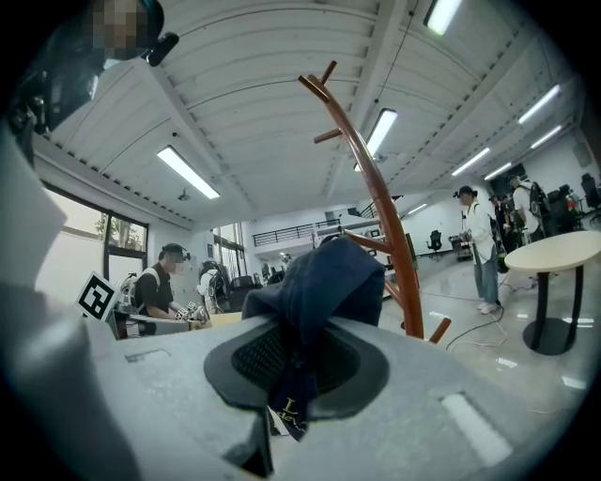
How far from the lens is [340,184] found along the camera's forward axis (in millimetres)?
3305

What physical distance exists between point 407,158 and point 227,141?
3485 millimetres

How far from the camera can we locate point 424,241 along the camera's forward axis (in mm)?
4666

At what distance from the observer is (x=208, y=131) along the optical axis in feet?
4.169

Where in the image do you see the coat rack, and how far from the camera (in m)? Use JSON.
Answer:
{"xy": [371, 188], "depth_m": 0.225}

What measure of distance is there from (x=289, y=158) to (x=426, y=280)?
14.730 ft

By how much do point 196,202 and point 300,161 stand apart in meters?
2.334

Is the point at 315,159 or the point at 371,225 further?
the point at 371,225

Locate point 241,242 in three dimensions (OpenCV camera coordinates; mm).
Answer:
(-2701, 149, 5970)

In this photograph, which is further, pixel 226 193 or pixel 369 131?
pixel 226 193

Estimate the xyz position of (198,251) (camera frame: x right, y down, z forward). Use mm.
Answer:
(-2986, 339, 3521)

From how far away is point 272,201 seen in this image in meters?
3.503

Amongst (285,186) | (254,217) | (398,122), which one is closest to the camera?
(398,122)

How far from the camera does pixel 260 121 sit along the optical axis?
138.5cm

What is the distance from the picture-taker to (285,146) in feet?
6.156

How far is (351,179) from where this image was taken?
3.163 m

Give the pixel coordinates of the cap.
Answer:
(324, 278)

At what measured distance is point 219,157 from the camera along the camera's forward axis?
1.727 meters

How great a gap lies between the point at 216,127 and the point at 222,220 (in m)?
2.548
